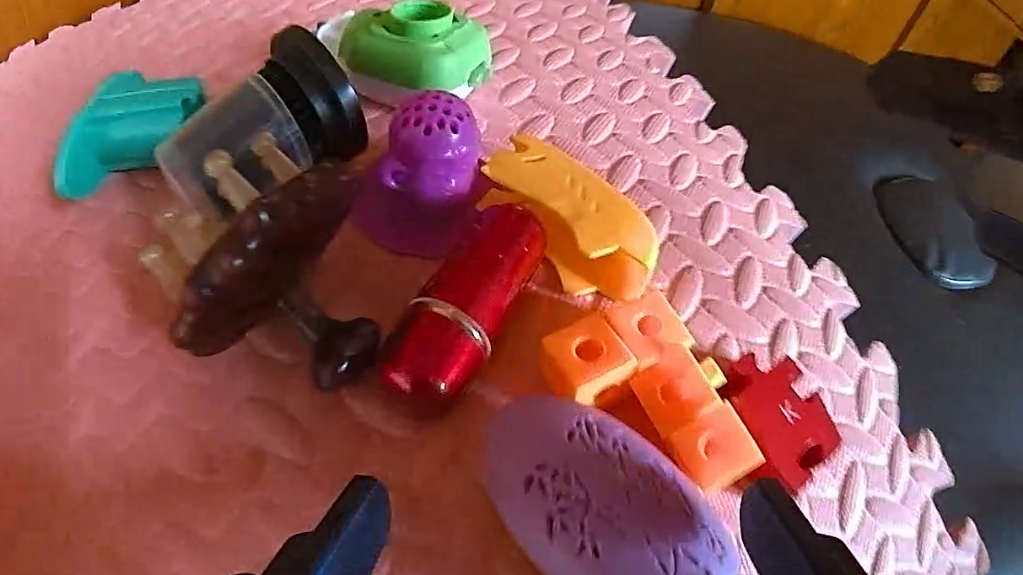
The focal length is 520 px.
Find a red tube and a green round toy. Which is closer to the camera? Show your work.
Red tube: at (467, 307), depth ≈ 13.3 cm
Green round toy: at (412, 45), depth ≈ 17.3 cm
Compare the depths: 13.3 < 17.3
Closer: red tube
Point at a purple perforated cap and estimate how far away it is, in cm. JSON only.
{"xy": [429, 172], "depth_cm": 15.1}
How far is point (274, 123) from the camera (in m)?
0.132
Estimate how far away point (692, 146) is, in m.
0.235
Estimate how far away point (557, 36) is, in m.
0.262
